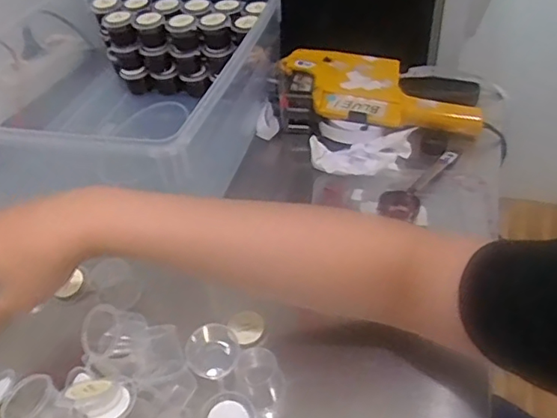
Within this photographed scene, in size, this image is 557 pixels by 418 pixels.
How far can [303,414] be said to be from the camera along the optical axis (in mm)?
393

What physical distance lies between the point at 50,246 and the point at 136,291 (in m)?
0.151

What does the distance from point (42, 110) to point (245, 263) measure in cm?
47.3

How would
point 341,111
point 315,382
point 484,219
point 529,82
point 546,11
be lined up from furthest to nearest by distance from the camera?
1. point 529,82
2. point 546,11
3. point 341,111
4. point 484,219
5. point 315,382

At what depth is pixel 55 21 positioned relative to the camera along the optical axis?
750 mm

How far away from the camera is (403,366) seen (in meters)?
0.413

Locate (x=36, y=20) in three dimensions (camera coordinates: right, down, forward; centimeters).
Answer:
(-32.0, -24.9, 73.4)

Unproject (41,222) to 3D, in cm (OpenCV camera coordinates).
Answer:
(-14.4, 0.8, 33.6)

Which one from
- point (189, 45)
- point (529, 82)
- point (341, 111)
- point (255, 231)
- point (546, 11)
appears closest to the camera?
point (255, 231)

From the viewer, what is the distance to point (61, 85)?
735mm

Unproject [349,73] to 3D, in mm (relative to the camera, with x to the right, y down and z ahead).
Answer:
(82, -155, 625)

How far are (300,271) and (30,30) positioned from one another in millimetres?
564

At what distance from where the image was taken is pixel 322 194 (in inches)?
22.02

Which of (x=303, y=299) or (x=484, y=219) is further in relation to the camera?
(x=484, y=219)

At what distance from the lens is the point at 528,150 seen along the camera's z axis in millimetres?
1479

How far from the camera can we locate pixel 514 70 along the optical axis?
4.152ft

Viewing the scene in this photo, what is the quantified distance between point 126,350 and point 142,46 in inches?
15.92

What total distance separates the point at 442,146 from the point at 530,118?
0.917 metres

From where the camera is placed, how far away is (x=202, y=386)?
39.3 centimetres

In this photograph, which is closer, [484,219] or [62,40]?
[484,219]

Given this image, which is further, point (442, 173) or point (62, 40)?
point (62, 40)

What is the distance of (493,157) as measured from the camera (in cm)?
59.5

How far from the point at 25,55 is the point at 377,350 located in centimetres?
58.7
